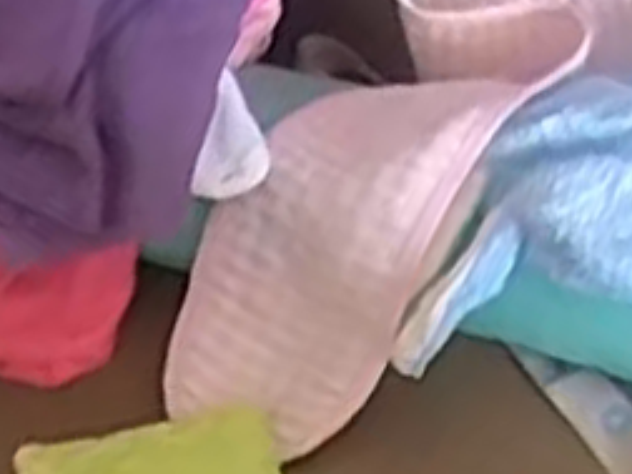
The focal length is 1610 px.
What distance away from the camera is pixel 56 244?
64.0cm

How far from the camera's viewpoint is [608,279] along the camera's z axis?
0.591 metres

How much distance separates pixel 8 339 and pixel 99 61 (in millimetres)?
135

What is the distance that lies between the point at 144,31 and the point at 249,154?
67 millimetres

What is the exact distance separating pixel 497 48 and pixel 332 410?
7.11 inches

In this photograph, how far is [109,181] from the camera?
25.01 inches

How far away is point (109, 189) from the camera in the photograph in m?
0.637

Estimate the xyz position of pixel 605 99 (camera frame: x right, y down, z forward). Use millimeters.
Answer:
(114, -55, 635)

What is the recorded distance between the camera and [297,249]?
656mm

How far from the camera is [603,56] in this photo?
725 millimetres

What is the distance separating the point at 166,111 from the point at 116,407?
0.139m

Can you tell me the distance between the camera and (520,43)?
703 mm

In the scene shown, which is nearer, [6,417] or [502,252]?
[502,252]

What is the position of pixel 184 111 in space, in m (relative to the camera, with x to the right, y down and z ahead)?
(-0.051, -0.049, 0.637)

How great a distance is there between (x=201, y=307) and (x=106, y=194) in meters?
0.066

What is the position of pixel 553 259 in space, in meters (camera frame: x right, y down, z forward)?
(0.089, 0.008, 0.599)

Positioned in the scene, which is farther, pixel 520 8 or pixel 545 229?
pixel 520 8

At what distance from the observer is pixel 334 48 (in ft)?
2.637

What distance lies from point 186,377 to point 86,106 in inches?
4.67

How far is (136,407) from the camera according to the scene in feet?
2.300

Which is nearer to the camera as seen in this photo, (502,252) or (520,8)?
(502,252)
